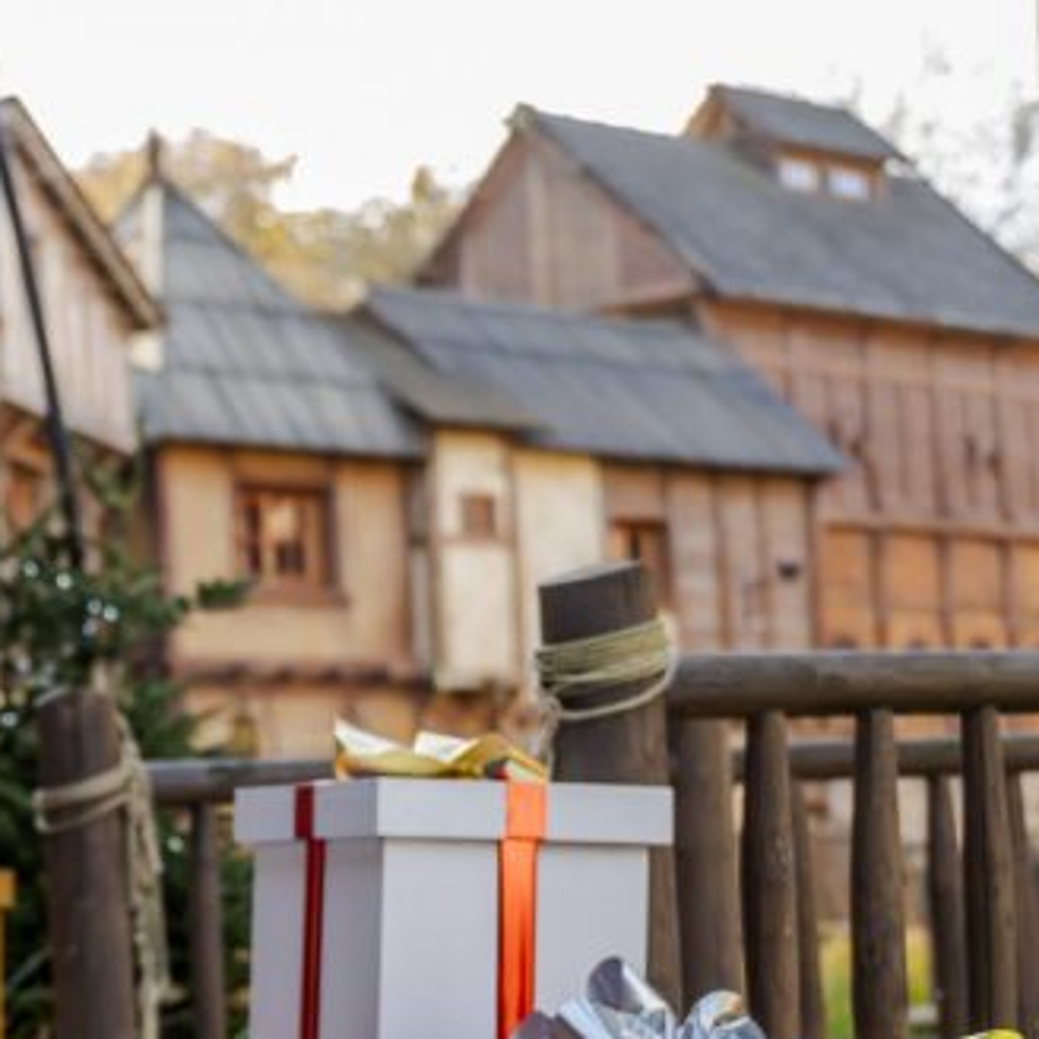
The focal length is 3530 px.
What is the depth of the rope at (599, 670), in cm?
469.1
